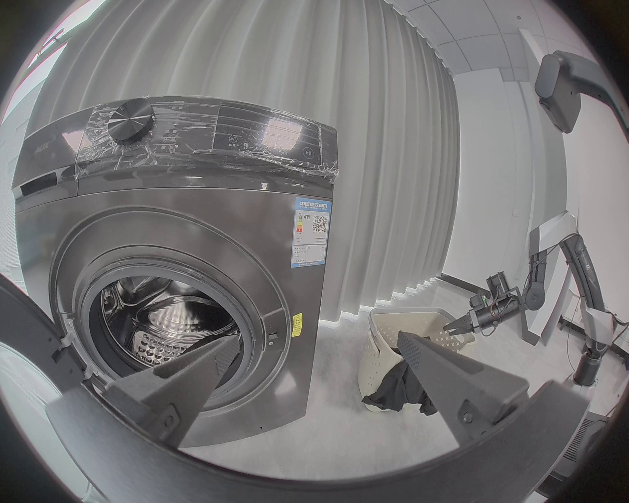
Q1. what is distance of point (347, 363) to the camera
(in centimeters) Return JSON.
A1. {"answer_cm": 72.5}

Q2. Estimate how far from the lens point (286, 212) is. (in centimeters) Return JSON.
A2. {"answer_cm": 23.9}

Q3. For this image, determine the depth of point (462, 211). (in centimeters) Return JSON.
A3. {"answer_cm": 165.2}

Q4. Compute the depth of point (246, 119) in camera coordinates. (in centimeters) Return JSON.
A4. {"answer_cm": 17.6}

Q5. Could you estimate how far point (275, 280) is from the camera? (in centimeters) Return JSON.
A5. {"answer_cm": 26.2}

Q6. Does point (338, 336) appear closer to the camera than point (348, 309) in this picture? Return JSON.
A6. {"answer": true}

